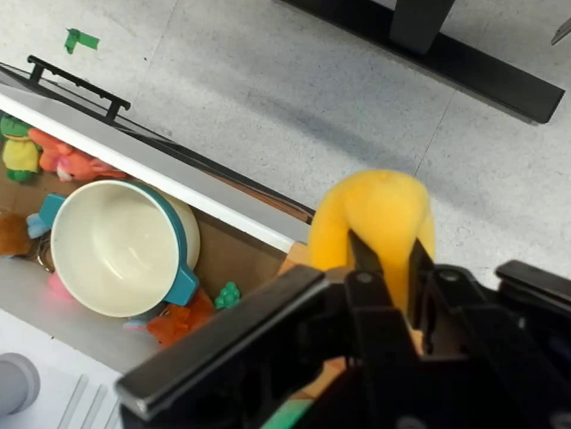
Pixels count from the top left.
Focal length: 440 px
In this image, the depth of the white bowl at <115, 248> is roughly 45.9cm.
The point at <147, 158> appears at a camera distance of 42.1cm.
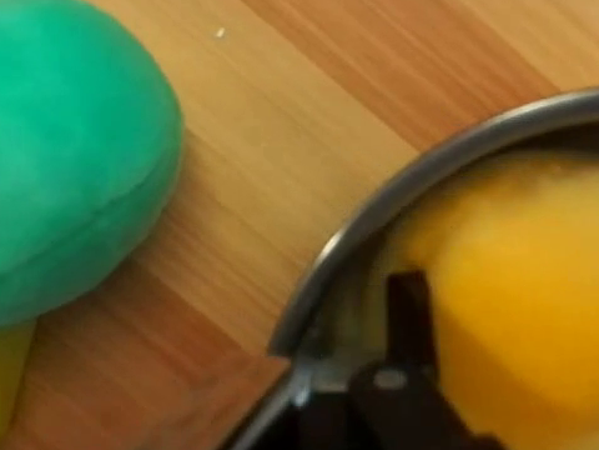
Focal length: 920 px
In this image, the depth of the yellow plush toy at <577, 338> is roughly 15.0cm.
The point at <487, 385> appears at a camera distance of 15.5cm.
